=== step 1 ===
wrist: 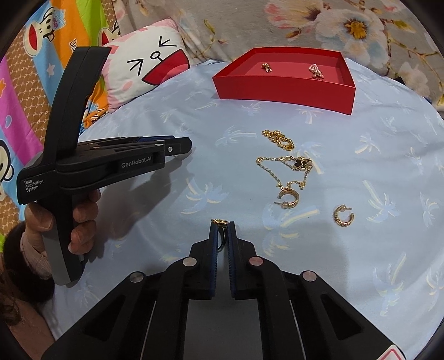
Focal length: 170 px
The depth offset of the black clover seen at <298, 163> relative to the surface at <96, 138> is -20.9 centimetres.
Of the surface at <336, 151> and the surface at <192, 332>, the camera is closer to the surface at <192, 332>.
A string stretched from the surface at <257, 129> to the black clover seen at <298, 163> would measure 7.8 centimetres.
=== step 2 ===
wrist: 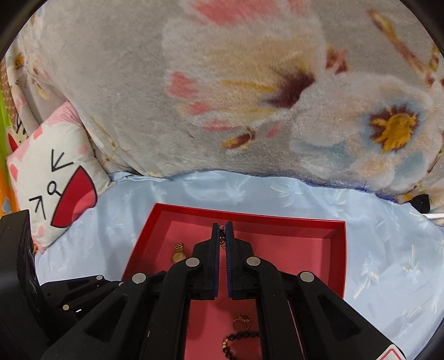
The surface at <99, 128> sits 29.8 centimetres from the camera.
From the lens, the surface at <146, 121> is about 23.9 centimetres away.
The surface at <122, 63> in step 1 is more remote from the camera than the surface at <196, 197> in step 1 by 25.7 centimetres.
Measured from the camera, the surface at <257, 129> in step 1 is 20.9 centimetres away.
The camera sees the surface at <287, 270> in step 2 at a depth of 17.5 centimetres.
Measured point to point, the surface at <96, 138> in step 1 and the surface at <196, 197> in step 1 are 41.0 centimetres apart.
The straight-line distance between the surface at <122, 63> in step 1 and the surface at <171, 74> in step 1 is 19.8 centimetres.
